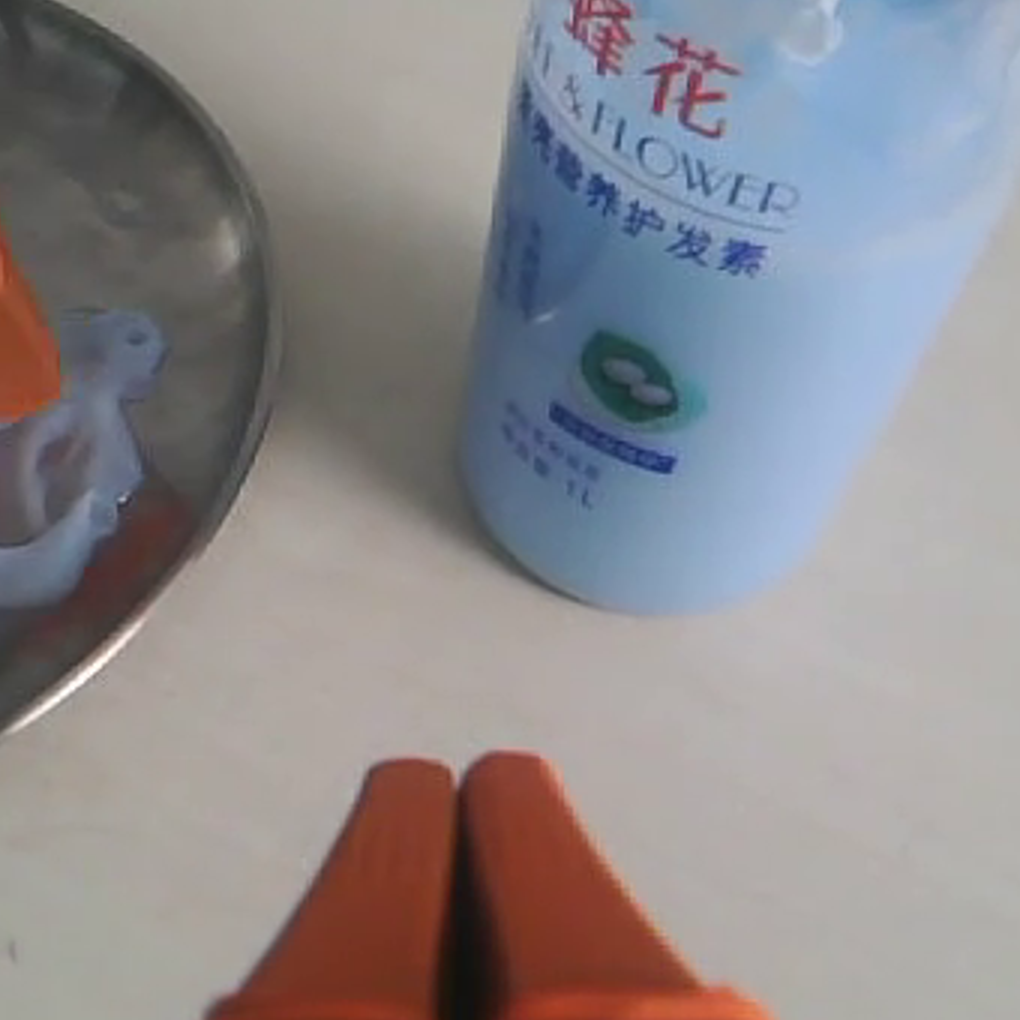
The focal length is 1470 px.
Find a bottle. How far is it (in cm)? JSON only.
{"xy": [814, 7], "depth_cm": 20.3}
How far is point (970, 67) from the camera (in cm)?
21.1
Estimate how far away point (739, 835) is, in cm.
30.3
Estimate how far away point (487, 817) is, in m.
0.10
